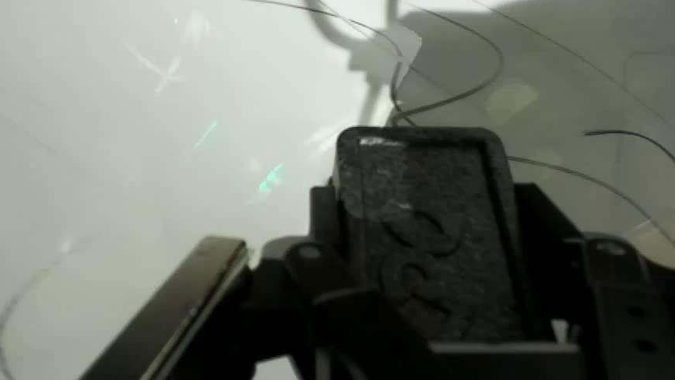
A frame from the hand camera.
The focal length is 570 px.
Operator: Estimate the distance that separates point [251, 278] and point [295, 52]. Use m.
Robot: Roughly 0.20m in a straight line.
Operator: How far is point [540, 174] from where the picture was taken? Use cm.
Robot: Close to 30cm.
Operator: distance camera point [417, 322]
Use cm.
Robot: About 13cm.
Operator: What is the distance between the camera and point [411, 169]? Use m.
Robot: Somewhere near 0.16m.
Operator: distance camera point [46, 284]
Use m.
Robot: Maybe 0.20m.
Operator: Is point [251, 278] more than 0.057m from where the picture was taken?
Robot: Yes.
